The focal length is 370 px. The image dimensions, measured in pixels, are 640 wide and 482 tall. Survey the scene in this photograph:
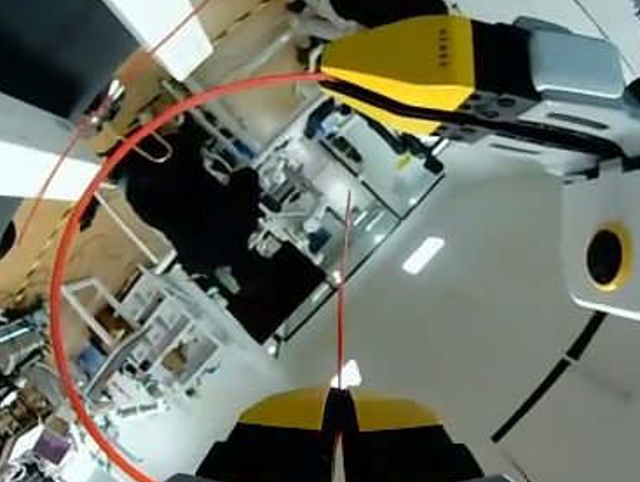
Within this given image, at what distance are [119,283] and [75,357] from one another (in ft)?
5.089

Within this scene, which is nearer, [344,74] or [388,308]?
[344,74]

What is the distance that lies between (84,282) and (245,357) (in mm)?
2613

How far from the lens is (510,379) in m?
1.892

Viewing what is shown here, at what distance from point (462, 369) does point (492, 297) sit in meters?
0.727

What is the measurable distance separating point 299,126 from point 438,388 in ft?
6.698

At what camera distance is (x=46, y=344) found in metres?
2.384

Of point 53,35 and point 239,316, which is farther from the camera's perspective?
point 239,316

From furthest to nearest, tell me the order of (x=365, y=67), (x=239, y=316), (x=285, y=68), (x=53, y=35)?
(x=285, y=68)
(x=239, y=316)
(x=53, y=35)
(x=365, y=67)

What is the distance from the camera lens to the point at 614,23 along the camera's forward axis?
55.93 inches

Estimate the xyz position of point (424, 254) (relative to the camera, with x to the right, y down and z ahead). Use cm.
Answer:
(145.0, 18.7, 497.0)

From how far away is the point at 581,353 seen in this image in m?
1.539

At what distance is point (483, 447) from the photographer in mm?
1640

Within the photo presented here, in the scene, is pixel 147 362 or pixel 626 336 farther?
pixel 147 362

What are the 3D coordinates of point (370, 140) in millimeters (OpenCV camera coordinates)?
(846, -1694, 6019)

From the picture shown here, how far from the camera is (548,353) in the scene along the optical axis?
1.772m

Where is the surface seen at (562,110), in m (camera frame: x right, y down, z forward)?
(0.076, -0.040, 0.092)

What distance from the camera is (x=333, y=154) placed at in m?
5.996

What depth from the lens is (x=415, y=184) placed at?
616.9cm

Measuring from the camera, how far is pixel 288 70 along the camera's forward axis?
335.6 cm

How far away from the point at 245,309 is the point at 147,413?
3.894 feet

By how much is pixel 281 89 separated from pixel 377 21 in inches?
90.46

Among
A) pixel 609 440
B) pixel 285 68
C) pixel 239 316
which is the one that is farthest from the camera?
pixel 285 68
